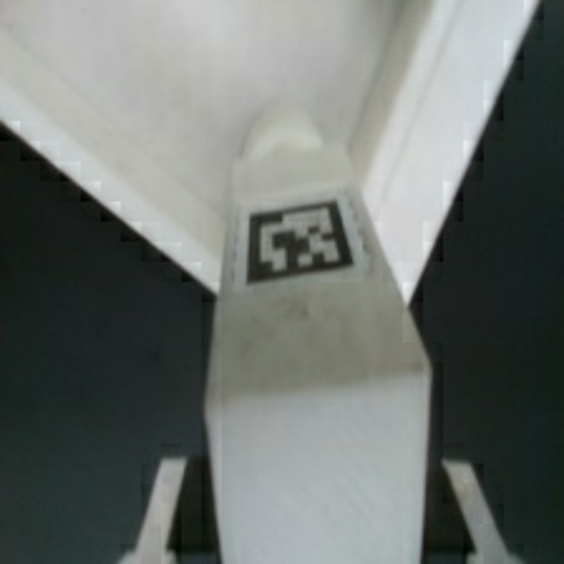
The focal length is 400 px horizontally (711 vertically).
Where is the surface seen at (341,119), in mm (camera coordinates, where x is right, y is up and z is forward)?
(21, 33, 148)

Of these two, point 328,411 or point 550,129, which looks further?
point 550,129

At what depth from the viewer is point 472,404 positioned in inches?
7.28

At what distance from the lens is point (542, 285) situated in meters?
0.175

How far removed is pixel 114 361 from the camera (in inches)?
6.53

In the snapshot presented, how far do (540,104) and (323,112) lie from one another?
0.086 meters

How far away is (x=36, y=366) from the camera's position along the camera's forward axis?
163 millimetres

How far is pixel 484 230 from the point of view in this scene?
165 millimetres

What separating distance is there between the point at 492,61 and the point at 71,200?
0.483ft

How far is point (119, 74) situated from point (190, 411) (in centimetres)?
8.3

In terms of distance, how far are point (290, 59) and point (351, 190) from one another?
0.055 m

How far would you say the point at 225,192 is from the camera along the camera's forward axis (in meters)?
0.151

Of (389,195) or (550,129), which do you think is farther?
(550,129)

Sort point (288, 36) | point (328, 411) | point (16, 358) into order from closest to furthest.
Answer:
point (328, 411) → point (288, 36) → point (16, 358)

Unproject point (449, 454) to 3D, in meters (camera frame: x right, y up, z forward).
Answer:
(0.078, -0.047, 0.190)

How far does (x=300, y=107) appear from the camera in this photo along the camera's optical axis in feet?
0.477

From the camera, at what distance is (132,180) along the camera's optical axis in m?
0.125

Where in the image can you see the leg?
[308,353]
